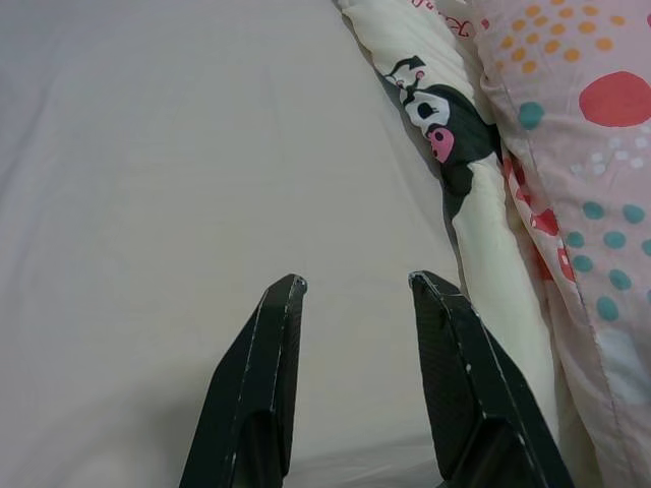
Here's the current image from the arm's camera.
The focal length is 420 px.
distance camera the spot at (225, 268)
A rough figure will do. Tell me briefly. Seen from the camera, the spot at (225, 268) lies at a depth of 38 centimeters.
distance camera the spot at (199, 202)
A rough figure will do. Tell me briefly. Seen from the camera, the spot at (199, 202) lies at a depth of 42 centimeters.
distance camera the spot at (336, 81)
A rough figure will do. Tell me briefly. Seen from the camera, the spot at (336, 81) lies at a depth of 55 centimeters.
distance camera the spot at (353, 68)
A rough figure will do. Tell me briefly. Seen from the camera, the spot at (353, 68) lies at a depth of 56 centimeters.
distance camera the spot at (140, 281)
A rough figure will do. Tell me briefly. Seen from the camera, the spot at (140, 281) lies at a depth of 37 centimeters.
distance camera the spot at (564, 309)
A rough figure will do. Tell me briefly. Seen from the camera, the spot at (564, 309) lies at a depth of 33 centimeters.
